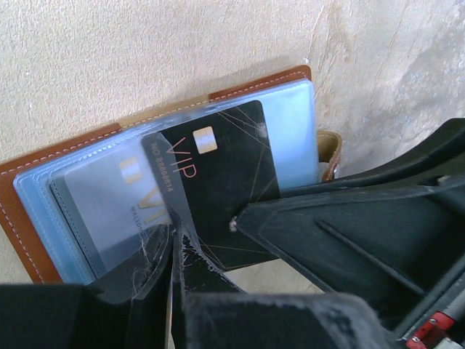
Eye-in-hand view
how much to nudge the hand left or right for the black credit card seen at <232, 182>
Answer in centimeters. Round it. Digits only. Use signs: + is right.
3
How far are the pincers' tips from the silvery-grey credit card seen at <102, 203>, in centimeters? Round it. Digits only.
4
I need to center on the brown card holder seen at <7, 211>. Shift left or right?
left
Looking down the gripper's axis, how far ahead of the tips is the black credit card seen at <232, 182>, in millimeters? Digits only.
16
